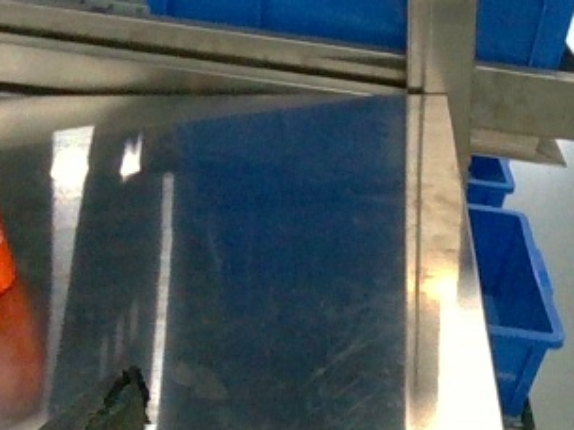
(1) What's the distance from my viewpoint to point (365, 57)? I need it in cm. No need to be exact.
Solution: 77cm
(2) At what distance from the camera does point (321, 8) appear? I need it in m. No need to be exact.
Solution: 0.80m
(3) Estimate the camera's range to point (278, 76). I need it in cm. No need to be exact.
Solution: 77cm
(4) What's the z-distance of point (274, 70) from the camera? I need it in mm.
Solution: 782mm
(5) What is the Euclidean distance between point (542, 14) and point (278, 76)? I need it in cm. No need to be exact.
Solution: 28cm
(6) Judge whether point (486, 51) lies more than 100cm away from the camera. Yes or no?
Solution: no
